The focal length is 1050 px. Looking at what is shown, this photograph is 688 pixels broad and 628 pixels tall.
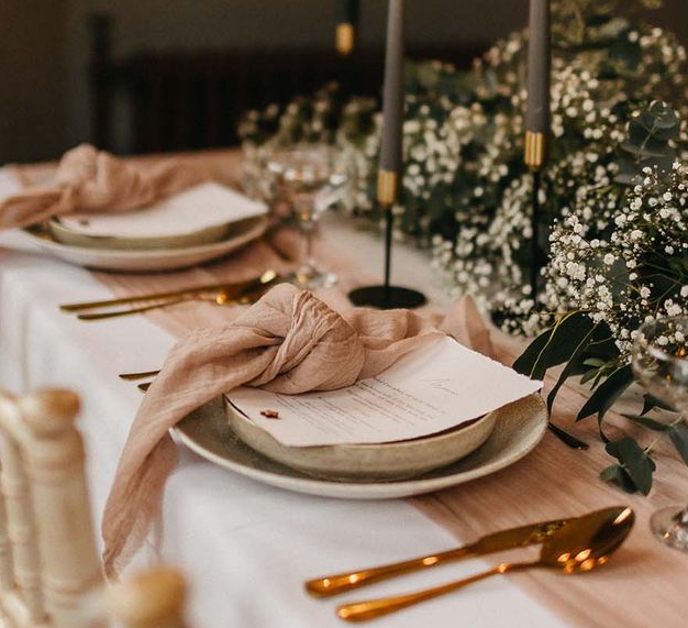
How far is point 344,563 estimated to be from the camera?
0.81 metres

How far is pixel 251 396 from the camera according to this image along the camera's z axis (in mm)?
990

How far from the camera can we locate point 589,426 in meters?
1.07

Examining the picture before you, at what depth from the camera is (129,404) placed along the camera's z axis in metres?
1.07

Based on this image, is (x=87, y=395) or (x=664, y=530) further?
(x=87, y=395)

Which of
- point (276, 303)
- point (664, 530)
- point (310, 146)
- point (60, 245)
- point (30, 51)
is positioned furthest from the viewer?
point (30, 51)

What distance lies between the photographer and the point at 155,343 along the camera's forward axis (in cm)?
124

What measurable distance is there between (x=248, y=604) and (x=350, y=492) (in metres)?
0.12

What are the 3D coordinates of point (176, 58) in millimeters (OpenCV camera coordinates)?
(-509, -775, 3173)

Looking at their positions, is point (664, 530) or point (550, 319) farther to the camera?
point (550, 319)

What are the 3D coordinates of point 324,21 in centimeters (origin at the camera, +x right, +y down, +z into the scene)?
(-6, -95, 339)

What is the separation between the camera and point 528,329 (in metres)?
1.26

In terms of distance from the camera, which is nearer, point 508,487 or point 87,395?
point 508,487

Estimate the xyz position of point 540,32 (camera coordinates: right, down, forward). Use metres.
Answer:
(0.23, -0.33, 1.23)

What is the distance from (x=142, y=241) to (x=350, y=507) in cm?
71

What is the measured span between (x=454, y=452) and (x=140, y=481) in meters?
0.28

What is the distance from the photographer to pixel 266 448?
3.03 ft

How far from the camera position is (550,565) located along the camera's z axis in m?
0.80

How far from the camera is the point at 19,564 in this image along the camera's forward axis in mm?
776

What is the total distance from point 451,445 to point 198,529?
225 millimetres

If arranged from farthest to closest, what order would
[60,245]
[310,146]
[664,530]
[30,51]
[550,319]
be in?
[30,51], [310,146], [60,245], [550,319], [664,530]

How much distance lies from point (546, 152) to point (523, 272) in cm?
22

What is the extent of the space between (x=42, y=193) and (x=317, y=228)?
0.41 m
